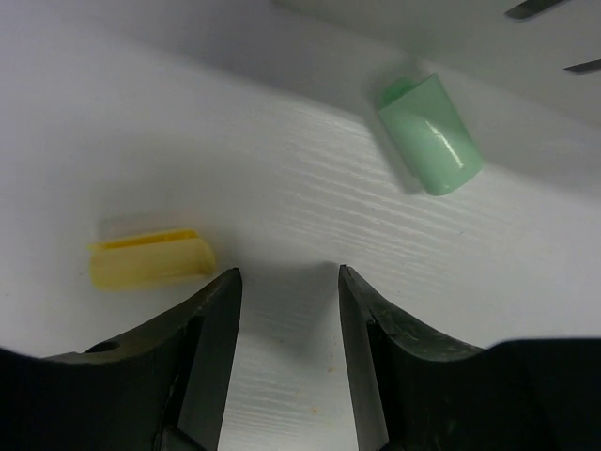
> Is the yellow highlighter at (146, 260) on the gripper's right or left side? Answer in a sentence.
With respect to the fingers, the yellow highlighter at (146, 260) is located on the left.
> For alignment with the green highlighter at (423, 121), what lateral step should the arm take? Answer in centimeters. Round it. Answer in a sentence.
The arm's lateral step to align the jaws with the green highlighter at (423, 121) is 5 centimetres right.
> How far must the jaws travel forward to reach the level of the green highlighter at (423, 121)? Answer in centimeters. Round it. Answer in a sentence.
In the gripper's forward direction, the gap from the tips to the green highlighter at (423, 121) measures 3 centimetres.
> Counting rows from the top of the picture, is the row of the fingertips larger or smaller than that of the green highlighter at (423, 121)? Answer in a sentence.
The row number is larger for the fingertips.
